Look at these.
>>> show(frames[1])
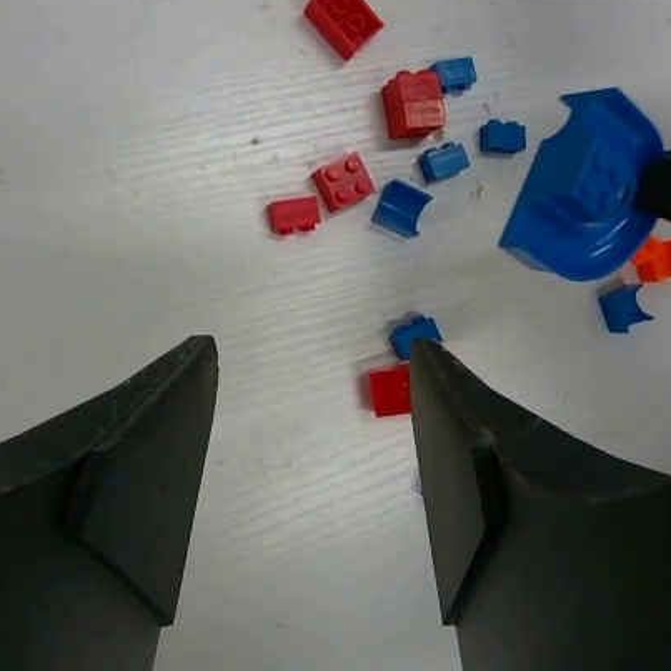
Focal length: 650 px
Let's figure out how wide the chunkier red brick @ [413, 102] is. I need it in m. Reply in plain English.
Around 0.022 m, I'd say.

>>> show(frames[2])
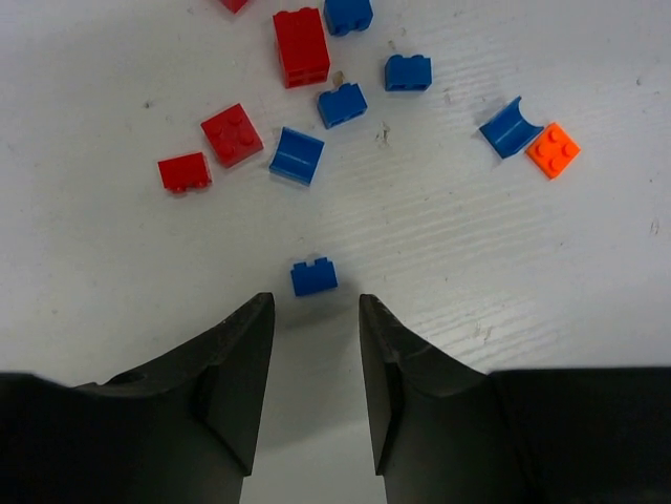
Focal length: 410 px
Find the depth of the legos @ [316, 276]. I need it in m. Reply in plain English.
Roughly 0.150 m.

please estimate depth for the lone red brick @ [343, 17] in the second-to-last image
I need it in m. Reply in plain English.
The lone red brick @ [343, 17] in the second-to-last image sits about 0.233 m away.

